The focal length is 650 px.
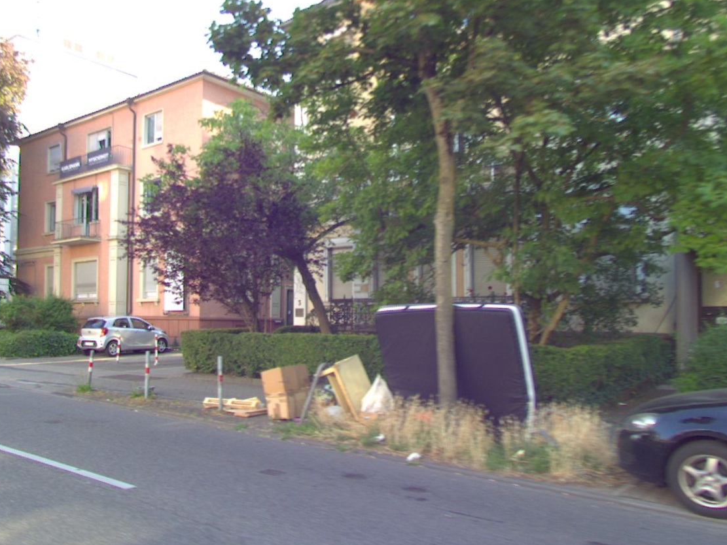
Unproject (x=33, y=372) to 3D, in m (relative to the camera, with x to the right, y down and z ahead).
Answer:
(-9.75, 2.87, 18.25)

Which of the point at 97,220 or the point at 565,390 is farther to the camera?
the point at 97,220

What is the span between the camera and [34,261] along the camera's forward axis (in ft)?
114

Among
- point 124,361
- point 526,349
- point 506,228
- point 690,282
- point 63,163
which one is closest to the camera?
point 526,349

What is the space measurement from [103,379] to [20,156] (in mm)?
26186

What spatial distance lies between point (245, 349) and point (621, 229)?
778cm

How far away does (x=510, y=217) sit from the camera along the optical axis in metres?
11.3

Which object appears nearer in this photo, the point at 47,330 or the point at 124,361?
the point at 124,361

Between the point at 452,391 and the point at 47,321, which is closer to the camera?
the point at 452,391

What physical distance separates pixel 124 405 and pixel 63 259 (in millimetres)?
23124

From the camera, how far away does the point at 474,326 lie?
8121 millimetres

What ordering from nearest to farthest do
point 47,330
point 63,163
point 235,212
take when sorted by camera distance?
point 235,212 → point 47,330 → point 63,163

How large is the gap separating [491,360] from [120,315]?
80.5 ft

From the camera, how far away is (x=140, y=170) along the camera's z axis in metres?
29.4

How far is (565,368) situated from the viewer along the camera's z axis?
10.5 m

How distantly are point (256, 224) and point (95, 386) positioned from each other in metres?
5.24

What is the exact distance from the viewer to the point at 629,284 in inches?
595

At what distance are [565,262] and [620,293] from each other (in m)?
4.25

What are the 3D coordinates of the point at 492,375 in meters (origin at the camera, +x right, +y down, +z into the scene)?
(1.53, 1.22, 8.11)

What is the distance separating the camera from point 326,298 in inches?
895

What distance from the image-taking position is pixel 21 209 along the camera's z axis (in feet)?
117

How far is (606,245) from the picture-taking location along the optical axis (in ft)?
33.1

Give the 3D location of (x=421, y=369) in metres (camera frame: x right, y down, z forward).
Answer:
(0.75, 1.24, 8.68)
